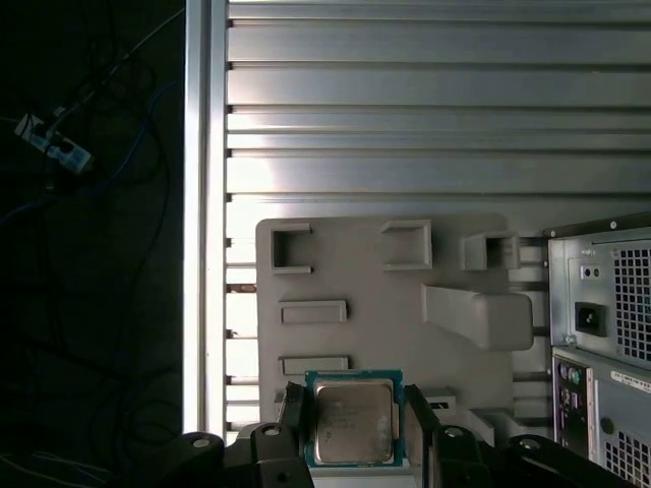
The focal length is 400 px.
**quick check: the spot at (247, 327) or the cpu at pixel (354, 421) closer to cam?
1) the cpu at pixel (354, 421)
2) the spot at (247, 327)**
1

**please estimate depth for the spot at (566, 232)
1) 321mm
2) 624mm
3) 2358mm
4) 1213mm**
1

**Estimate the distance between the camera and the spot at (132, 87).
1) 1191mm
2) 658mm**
1

